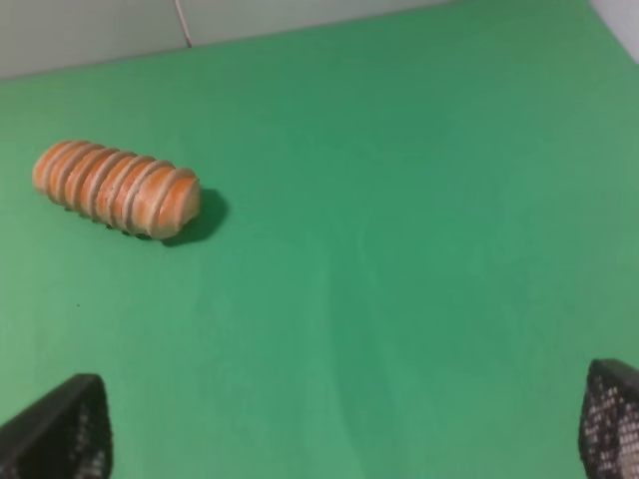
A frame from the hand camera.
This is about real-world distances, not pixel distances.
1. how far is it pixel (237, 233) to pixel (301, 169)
Pixel (237, 233) and pixel (301, 169) sit about 3.2 in from each other.
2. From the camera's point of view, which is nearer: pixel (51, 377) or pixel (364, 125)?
Of pixel (51, 377) and pixel (364, 125), nearest the camera position is pixel (51, 377).
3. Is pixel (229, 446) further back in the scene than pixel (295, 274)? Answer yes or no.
No
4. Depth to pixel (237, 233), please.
The photo places pixel (237, 233) at a depth of 18.2 in.
